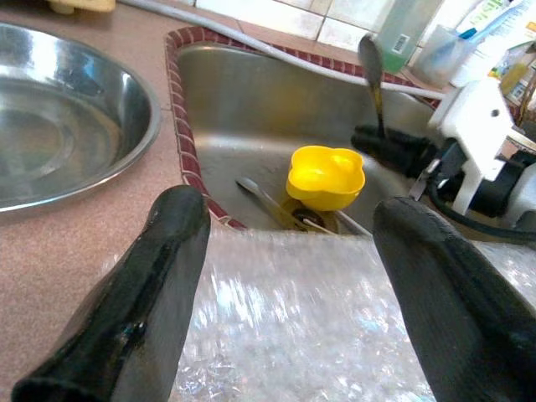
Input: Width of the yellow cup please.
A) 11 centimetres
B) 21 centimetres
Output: A
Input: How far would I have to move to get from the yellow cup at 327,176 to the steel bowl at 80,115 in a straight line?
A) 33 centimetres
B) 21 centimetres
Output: A
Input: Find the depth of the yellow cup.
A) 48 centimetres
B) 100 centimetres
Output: A
